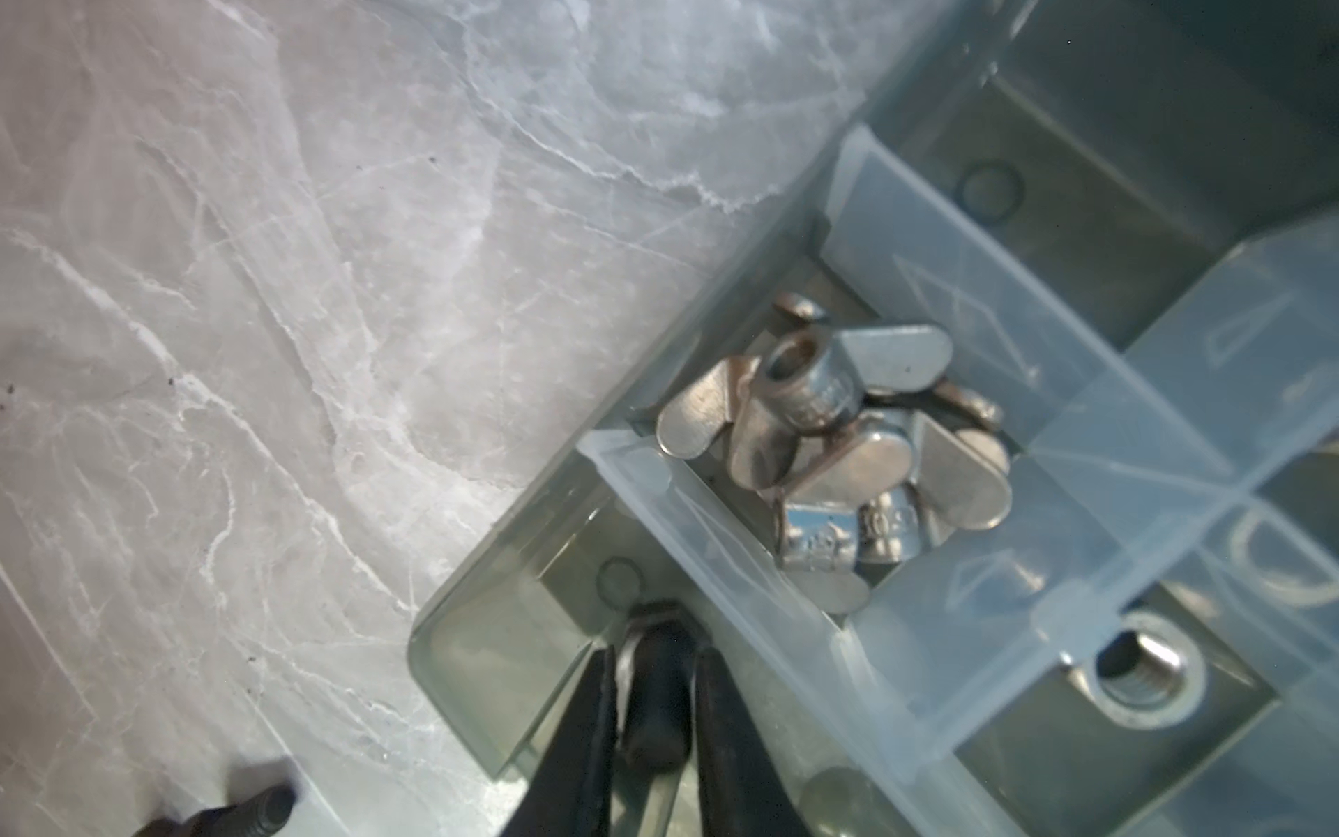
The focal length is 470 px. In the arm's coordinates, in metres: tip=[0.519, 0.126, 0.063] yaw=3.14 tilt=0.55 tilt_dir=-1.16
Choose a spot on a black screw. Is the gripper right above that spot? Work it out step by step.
Black screw: pixel (656, 696)
Going straight down, the gripper lands at: (649, 675)
Error right in the image ≈ 0.004 m
Error up in the image ≈ 0.002 m
Image right, in the arm's axes = (cos(yaw), sin(yaw)) = (cos(3.14), sin(3.14)) = (-1.000, 0.002)
Image up, in the arm's axes = (-sin(yaw), cos(yaw)) = (-0.002, -1.000)
Move = error right × image right + error up × image up = 0.004 × (-1.000, 0.002) + 0.002 × (-0.002, -1.000) = (-0.004, -0.002) m
Target = tip + move = (0.519, 0.126) + (-0.004, -0.002) = (0.515, 0.124) m
Length of the move = √((-0.004)² + (-0.002)²) = 0.004 m
Lined up (within 0.02 m)? 0.004 < 0.02, so yes
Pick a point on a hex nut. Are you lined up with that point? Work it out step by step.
Hex nut: pixel (1137, 677)
Going straight down, the gripper lands at: (649, 675)
Error right in the image ≈ 0.106 m
Error up in the image ≈ -0.008 m
Image right, in the arm's axes = (cos(yaw), sin(yaw)) = (cos(3.14), sin(3.14)) = (-1.000, 0.002)
Image up, in the arm's axes = (-sin(yaw), cos(yaw)) = (-0.002, -1.000)
Move = error right × image right + error up × image up = 0.106 × (-1.000, 0.002) + (-0.008) × (-0.002, -1.000) = (-0.106, 0.008) m
Target = tip + move = (0.519, 0.126) + (-0.106, 0.008) = (0.413, 0.134) m
Length of the move = √((-0.106)² + 0.008²) = 0.106 m
Lined up (within 0.02 m)? 0.106 ≥ 0.02, so no
